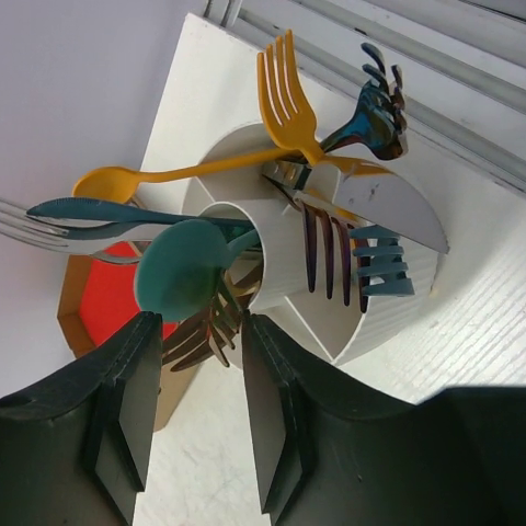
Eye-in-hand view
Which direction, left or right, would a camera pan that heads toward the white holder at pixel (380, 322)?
right

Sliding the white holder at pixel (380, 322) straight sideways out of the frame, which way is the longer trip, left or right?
left

